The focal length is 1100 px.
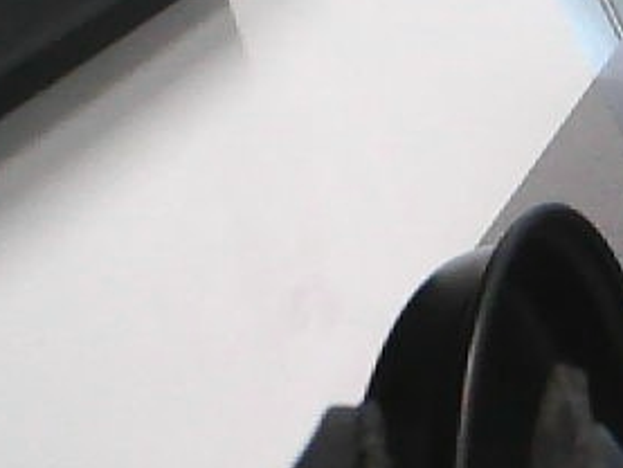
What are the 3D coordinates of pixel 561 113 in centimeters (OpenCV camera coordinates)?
(24.4, -11.9, 106.5)

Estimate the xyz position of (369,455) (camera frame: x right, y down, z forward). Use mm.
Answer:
(6, 22, 109)

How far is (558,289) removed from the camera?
27.2 centimetres

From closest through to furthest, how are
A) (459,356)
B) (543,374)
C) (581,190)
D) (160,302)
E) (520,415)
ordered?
(459,356)
(520,415)
(543,374)
(160,302)
(581,190)

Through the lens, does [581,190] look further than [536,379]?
Yes

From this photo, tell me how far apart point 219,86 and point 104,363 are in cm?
20.7

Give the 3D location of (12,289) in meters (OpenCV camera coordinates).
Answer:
(-0.156, 0.029, 0.616)

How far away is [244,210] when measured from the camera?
29.25 inches

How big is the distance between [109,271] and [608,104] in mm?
621

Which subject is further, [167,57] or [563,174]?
[563,174]

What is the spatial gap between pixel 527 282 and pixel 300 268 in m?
0.510

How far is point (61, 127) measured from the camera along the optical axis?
2.159ft

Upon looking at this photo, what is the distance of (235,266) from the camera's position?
0.729m

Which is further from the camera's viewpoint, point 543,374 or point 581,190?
point 581,190

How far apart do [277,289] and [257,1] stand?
20.5cm

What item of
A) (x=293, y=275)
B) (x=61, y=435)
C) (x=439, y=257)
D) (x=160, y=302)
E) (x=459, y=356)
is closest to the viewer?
(x=459, y=356)

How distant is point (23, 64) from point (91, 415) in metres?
0.195

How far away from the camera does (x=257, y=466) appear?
2.344ft

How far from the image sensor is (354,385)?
31.10 inches

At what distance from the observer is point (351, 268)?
0.809 meters

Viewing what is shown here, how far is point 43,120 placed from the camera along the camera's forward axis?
0.650 meters

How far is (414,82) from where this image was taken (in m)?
0.904

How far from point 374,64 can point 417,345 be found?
2.271ft
